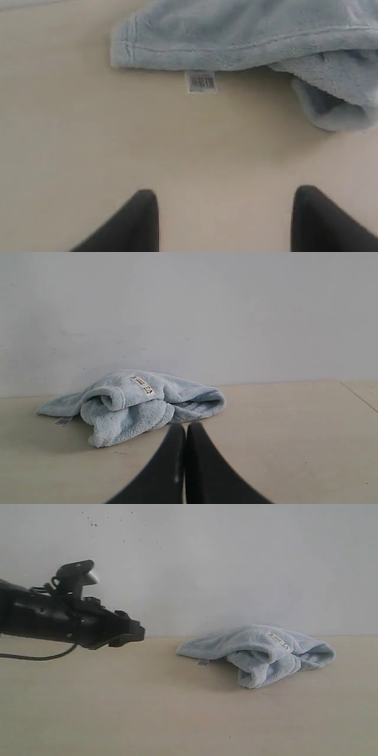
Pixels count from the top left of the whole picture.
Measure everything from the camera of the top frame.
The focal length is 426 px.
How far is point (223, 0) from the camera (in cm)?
40.1
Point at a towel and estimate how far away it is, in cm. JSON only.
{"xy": [280, 18], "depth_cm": 37.6}
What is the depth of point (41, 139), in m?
0.323
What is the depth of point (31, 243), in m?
0.279
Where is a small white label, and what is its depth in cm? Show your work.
Position in the image: (201, 81)
Edges: (187, 82), (215, 80)
Size in the image = √((215 - 187)² + (82 - 80)²) = 28 px
True size ≈ 2.6 cm
Distance = focal length × true size / size in the image = 426 × 2.6 / 28 = 39.6 cm
